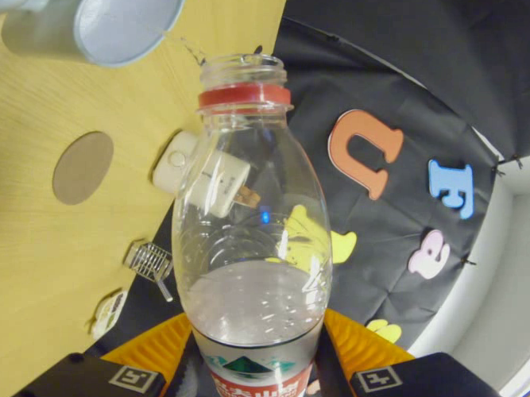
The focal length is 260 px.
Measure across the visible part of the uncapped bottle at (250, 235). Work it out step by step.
Physical span ≈ 5.8 cm
Edges: (172, 235), (330, 235)
Span in pixels = 330 - 172 = 158 px
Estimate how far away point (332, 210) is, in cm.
88.1
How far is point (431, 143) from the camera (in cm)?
100.5
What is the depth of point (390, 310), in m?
0.98
